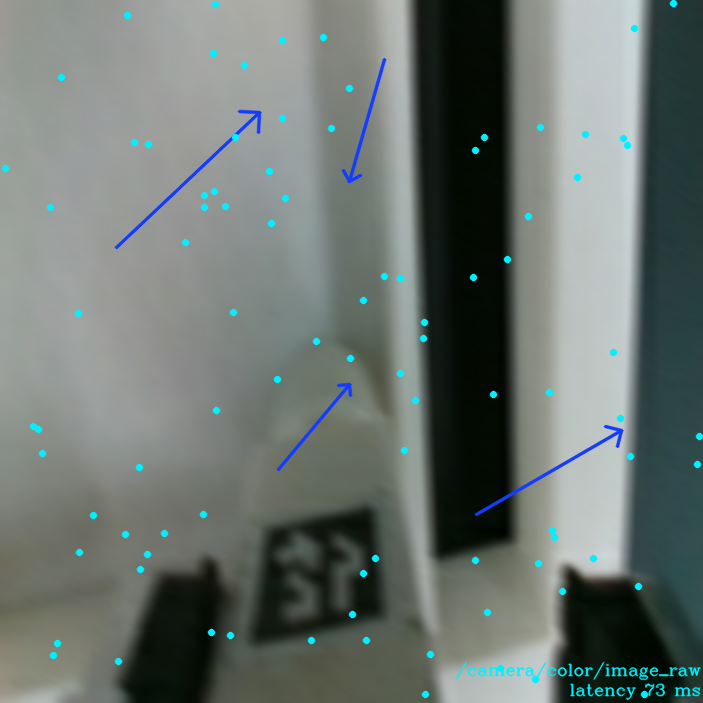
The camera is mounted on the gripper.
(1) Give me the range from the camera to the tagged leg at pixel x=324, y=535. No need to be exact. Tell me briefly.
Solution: Maybe 78 mm.
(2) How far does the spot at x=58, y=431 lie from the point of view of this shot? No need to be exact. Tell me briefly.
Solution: Maybe 140 mm.
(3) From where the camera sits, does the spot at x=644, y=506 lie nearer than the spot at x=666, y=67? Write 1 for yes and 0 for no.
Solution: 0
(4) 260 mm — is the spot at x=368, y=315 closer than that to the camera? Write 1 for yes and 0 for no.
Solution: 1
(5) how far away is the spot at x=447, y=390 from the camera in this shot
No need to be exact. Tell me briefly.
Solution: That's 148 mm.
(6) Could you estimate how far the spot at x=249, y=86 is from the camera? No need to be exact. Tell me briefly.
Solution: The camera is 130 mm from the spot at x=249, y=86.
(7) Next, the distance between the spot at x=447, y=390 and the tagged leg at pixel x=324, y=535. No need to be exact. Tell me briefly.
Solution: Approximately 78 mm.
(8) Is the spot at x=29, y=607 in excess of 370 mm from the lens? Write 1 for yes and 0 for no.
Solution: 0
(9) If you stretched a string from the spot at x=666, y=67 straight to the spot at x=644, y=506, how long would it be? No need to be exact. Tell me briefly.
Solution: It's about 78 mm.
